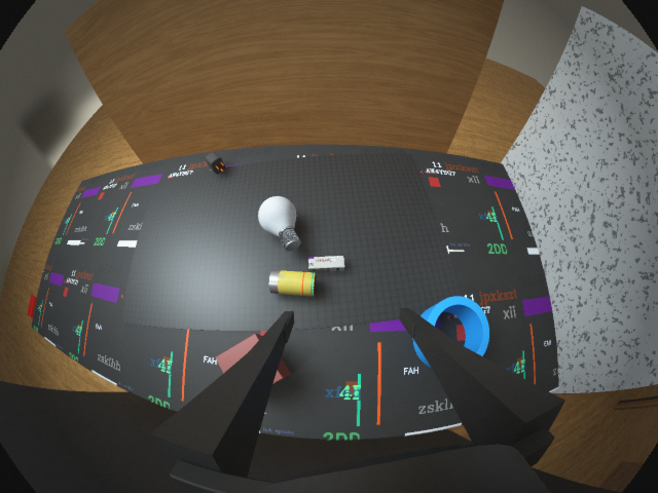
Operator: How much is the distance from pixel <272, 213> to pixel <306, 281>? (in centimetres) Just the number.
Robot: 10.9
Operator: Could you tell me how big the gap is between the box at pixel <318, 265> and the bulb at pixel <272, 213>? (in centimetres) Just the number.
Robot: 2.1
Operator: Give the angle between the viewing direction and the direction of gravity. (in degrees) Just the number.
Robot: 26
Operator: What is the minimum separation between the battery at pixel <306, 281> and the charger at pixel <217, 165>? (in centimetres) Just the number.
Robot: 24.5
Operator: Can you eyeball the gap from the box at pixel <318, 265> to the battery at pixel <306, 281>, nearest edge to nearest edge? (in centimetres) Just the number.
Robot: 0.7
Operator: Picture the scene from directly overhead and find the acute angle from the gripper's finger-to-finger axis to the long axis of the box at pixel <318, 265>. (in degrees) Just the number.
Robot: 1
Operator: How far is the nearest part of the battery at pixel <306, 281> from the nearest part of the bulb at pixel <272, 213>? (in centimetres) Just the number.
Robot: 2.9
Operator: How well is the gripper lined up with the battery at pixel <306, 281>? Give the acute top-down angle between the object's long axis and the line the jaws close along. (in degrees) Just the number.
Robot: 4
